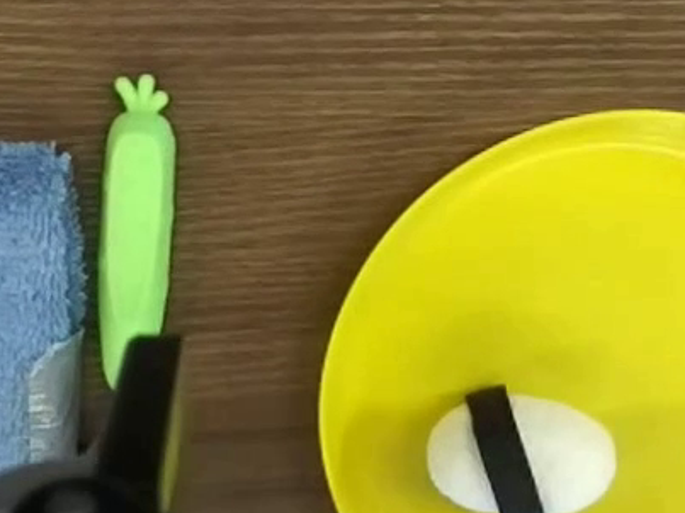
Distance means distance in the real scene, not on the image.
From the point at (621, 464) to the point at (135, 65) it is 0.21 meters.
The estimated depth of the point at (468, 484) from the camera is 0.41 meters.
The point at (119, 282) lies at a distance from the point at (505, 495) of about 0.14 meters.
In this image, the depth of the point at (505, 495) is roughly 0.40 meters.
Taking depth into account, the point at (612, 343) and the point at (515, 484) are 0.06 meters apart.
